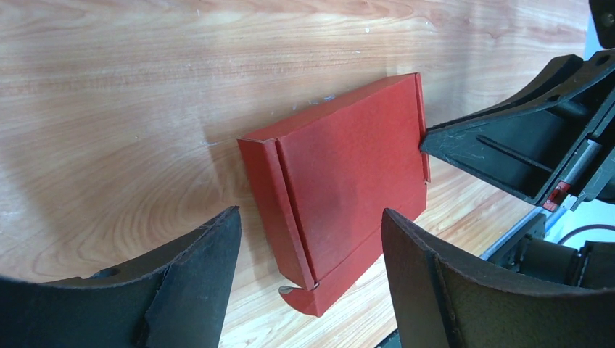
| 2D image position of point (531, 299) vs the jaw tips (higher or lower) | lower |
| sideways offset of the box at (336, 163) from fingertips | right by 0.013 metres |
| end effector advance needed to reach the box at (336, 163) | 0.024 metres |
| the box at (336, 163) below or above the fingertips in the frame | above |
